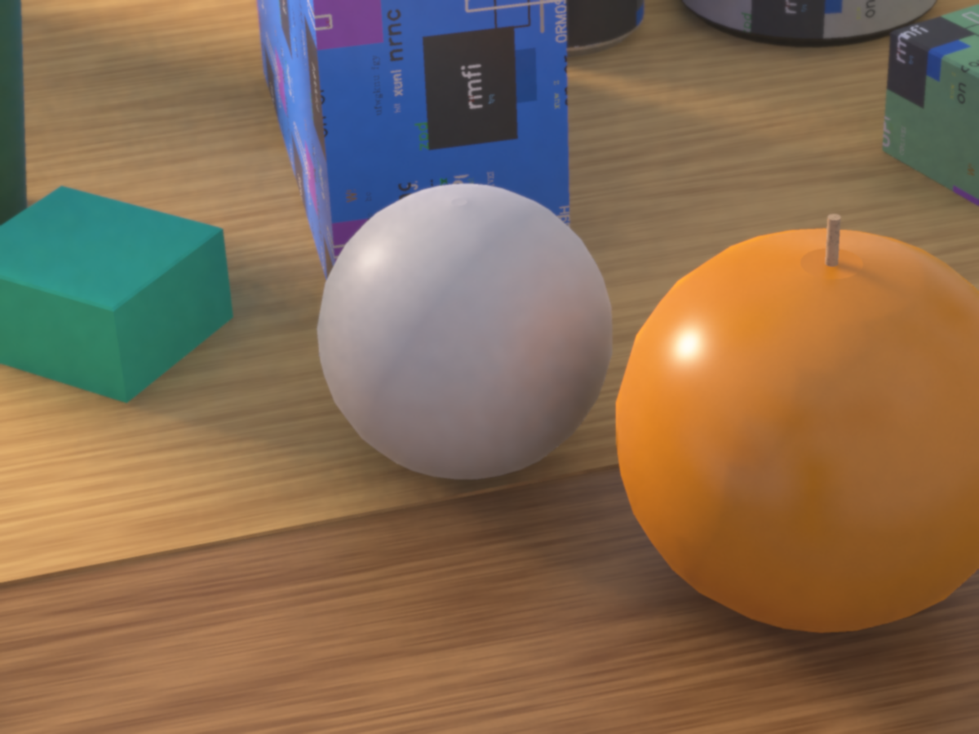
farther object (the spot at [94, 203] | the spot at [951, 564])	spot at [94, 203]
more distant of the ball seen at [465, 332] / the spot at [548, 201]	spot at [548, 201]
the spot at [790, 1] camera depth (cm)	67.6
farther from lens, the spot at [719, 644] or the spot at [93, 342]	spot at [93, 342]
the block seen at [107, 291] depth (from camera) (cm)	52.2
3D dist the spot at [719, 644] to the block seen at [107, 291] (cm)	17.3
